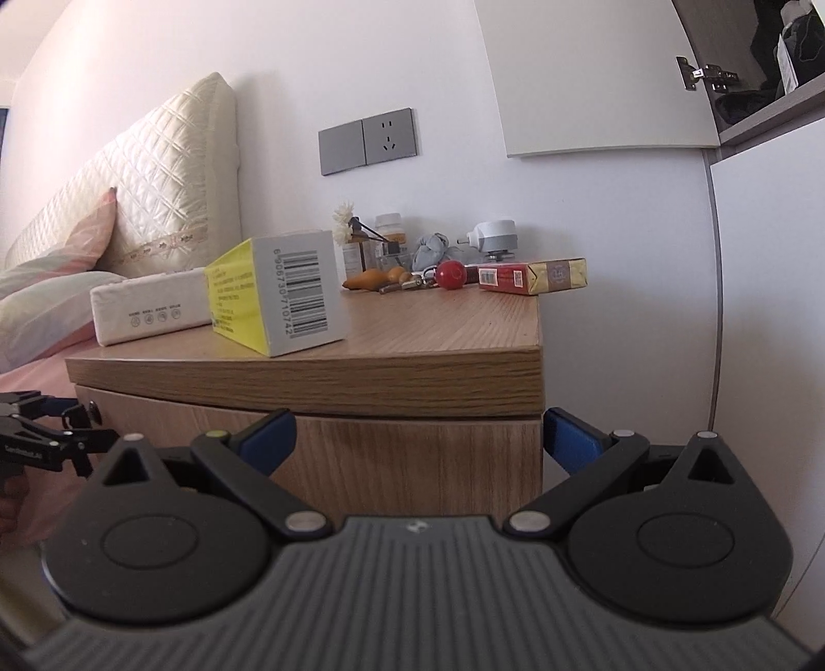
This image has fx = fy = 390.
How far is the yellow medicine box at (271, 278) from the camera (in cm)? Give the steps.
Real size ~ 5.0 cm
Edges: (266, 237), (283, 355)
Apparent size = sqrt((283 - 266)**2 + (355 - 237)**2) = 119 px
Distance = focal length * real size / apparent size = 390 * 5.0 / 119 = 16.4 cm
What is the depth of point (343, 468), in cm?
15.5
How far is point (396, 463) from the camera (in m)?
0.147
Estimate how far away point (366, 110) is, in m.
0.570
